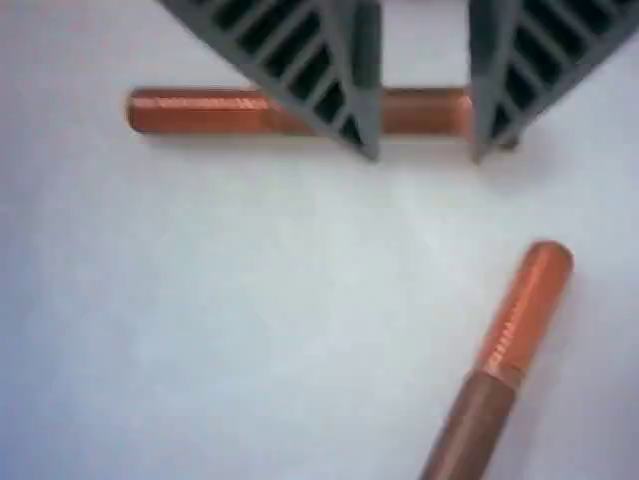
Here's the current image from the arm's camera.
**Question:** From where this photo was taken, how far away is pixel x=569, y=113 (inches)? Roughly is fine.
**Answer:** I'd say 7 in.

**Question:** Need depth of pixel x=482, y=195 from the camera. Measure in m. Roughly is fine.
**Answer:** Roughly 0.18 m from the viewpoint.

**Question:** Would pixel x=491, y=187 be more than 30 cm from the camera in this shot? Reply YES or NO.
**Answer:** NO.

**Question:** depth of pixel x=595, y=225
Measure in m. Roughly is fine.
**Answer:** Maybe 0.18 m.

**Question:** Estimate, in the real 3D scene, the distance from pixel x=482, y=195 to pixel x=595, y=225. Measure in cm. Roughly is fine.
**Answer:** About 5 cm.

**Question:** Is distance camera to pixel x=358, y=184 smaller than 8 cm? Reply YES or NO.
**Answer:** NO.

